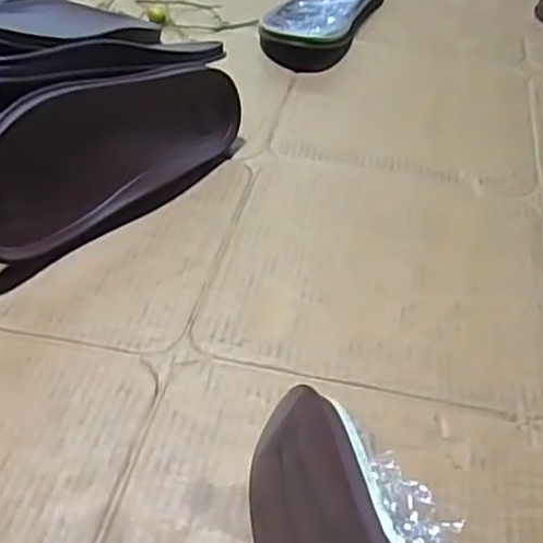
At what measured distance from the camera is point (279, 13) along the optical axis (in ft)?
2.550

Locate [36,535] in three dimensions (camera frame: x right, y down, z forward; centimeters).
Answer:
(-11.8, 13.3, 33.0)

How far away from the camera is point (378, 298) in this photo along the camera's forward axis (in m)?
0.466

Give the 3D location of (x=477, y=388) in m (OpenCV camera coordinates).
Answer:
(0.126, 0.071, 0.405)

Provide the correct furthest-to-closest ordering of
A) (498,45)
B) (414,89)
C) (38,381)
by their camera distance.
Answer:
(498,45) → (414,89) → (38,381)

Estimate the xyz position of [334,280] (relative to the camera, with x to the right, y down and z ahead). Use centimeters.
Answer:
(4.5, 0.6, 47.9)

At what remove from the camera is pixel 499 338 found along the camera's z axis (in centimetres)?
44.1

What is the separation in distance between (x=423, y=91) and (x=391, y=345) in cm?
35.7

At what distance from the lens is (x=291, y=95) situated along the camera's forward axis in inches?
26.79

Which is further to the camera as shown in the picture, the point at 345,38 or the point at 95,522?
the point at 345,38

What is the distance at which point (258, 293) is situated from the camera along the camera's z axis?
0.462m

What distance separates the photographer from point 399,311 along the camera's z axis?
0.456m

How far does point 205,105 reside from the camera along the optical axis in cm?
55.8

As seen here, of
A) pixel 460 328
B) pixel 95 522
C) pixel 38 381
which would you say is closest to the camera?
pixel 95 522

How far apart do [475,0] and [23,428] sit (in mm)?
766

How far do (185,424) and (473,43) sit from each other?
0.606 m

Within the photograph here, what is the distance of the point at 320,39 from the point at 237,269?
14.20 inches

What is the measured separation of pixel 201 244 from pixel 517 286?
0.231 m

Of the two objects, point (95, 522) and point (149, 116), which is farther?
point (149, 116)

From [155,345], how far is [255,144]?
0.844 feet

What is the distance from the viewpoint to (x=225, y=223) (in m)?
0.521

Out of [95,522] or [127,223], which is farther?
[127,223]

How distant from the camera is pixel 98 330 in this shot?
42.9 cm
